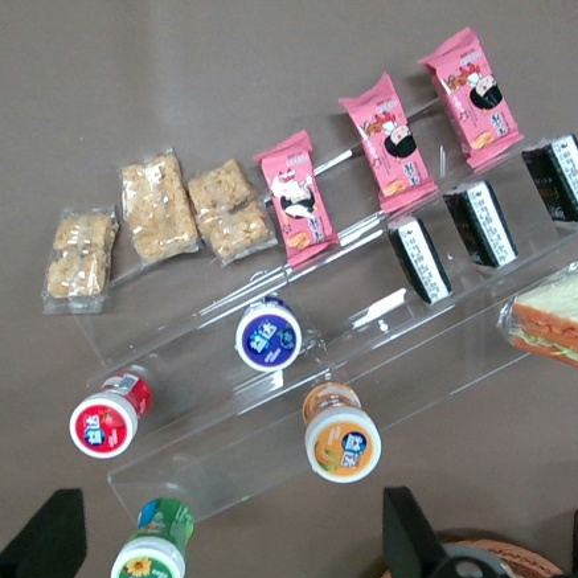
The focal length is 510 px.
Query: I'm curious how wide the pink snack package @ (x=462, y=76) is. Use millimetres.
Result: 51 millimetres or so.
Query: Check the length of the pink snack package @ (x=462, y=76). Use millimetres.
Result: It comes to about 120 millimetres.
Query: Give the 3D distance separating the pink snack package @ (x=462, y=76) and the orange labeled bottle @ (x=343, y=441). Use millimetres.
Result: 367 millimetres or so.
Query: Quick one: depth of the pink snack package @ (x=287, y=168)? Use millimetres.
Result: Around 501 millimetres.
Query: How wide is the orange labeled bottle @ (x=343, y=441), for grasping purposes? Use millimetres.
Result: 51 millimetres wide.
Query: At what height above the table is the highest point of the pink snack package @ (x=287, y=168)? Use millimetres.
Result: It reaches 67 millimetres.
